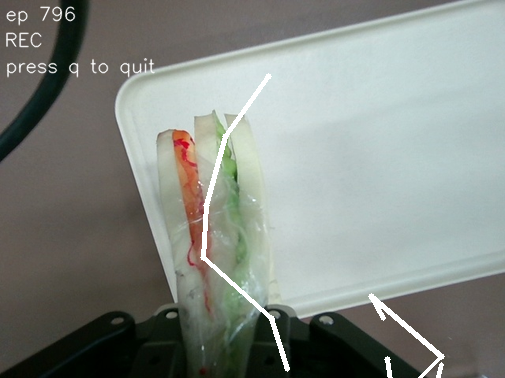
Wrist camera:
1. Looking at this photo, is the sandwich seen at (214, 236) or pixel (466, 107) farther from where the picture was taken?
Pixel (466, 107)
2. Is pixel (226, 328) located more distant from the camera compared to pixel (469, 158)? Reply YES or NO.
NO
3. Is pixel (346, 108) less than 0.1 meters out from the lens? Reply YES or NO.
NO
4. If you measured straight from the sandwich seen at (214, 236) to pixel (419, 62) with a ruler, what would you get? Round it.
Approximately 0.27 meters
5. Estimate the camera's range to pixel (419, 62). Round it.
Approximately 0.28 meters
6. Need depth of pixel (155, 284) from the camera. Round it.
Approximately 0.32 meters
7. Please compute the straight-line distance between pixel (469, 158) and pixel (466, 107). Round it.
Approximately 0.05 meters
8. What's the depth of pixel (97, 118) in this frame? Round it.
Approximately 0.28 meters
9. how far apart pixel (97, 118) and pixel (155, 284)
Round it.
Approximately 0.17 meters
